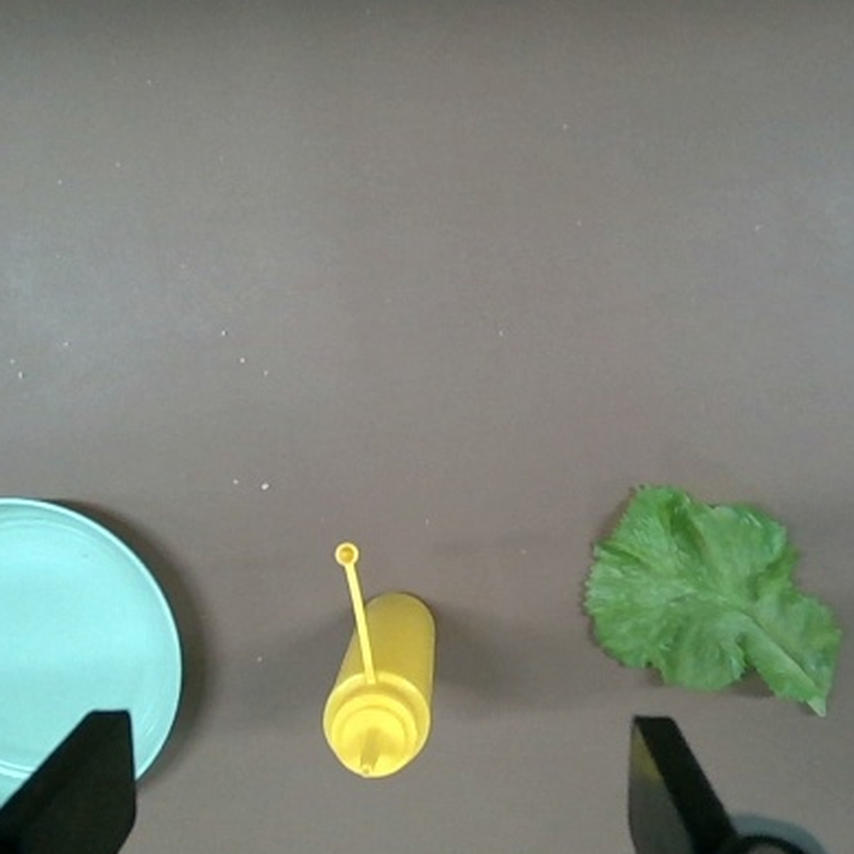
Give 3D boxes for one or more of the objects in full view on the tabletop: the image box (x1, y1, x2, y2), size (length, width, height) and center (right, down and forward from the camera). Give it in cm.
- yellow squeeze bottle: [323, 544, 435, 778]; [7.9, 4.3, 16.4]; [-3.0, 11.0, 43.3] cm
- green lettuce leaf: [585, 487, 841, 714]; [15.0, 10.9, 2.3]; [17.1, 10.0, 49.0] cm

